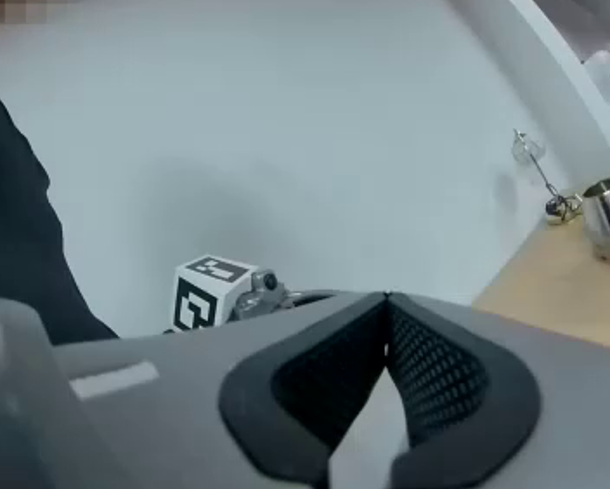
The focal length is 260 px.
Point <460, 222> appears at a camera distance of 0.755 meters.
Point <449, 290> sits 0.722 meters from the camera.
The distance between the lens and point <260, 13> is 0.736 meters.
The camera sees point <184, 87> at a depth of 0.673 meters.
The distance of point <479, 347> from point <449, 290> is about 0.762 meters.
